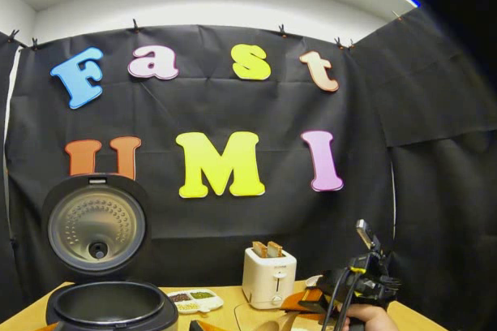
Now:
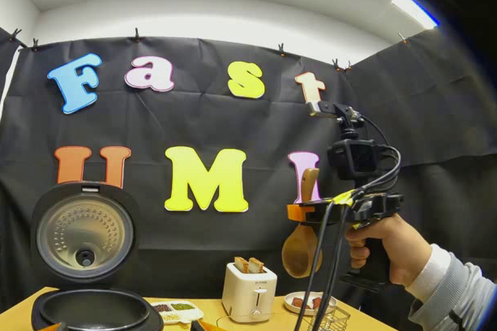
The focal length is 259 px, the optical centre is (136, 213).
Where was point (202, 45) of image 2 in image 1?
[202, 31]
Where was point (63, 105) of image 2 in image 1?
[69, 100]
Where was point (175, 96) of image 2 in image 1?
[180, 83]
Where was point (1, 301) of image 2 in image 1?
[22, 299]
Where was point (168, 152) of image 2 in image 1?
[178, 139]
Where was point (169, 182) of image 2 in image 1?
[182, 169]
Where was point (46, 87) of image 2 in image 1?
[50, 84]
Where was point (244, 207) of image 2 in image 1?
[260, 190]
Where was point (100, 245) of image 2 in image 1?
[112, 236]
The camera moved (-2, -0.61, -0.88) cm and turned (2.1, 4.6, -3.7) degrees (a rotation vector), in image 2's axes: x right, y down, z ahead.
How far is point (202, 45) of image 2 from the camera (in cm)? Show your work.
In image 1: (202, 31)
Lens distortion: too large to triangulate
Depth by eye ~ 97.1 cm
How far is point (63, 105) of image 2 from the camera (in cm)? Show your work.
In image 1: (69, 100)
Lens distortion: too large to triangulate
Depth by eye ~ 102.0 cm
